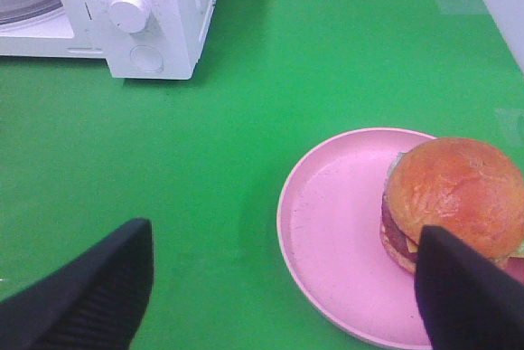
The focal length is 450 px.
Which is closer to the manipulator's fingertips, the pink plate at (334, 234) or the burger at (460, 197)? burger
